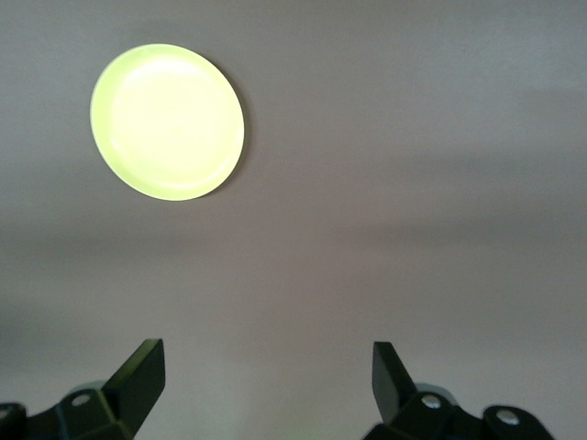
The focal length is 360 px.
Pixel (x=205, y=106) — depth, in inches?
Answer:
The camera is 17.1 in from pixel (x=205, y=106).
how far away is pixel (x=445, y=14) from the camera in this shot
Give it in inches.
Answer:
Depth: 16.1 in.
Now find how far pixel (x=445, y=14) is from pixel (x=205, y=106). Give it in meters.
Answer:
It comes to 0.302 m.
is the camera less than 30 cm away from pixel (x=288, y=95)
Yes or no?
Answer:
No.
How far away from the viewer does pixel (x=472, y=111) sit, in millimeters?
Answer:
444 mm or so.
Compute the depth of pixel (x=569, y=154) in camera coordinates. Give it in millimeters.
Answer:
Approximately 462 mm.
